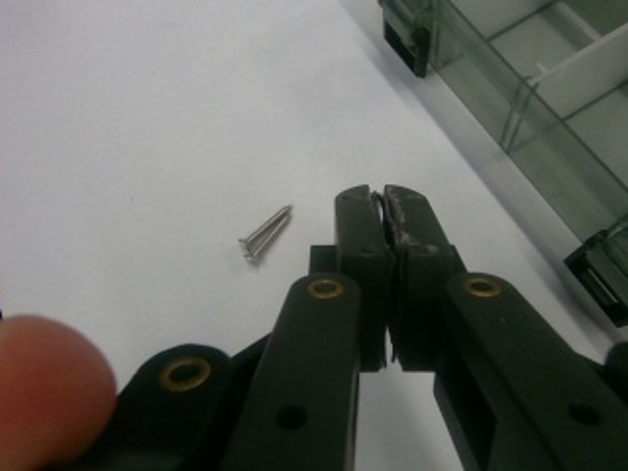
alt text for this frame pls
A black gripper over a white surface with two small screws and part of a clear compartment box.
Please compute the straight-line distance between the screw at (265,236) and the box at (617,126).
140 mm
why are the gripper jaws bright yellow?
They aren't yellow, the gripper jaws are black.
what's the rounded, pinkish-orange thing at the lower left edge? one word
Finger
